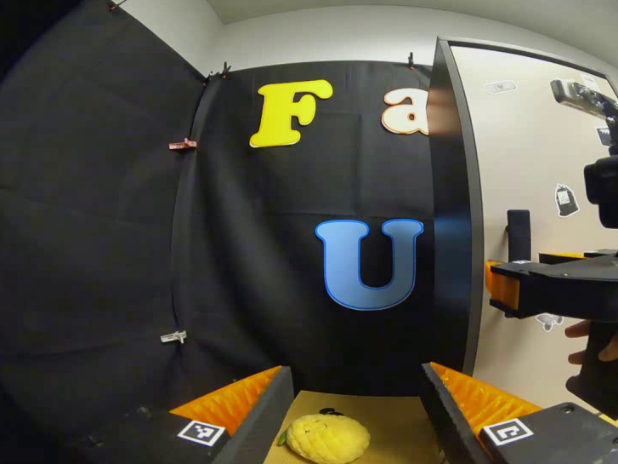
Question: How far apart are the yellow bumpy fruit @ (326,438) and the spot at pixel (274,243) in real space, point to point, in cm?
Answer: 62.0 cm

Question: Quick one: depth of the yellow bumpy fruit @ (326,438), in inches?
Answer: 15.9 in

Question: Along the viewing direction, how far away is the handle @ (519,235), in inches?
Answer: 9.4 in

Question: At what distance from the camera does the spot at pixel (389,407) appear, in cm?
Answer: 63.2 cm

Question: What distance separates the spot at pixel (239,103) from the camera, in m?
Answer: 0.927 m

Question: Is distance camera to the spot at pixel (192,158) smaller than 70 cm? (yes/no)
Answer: no

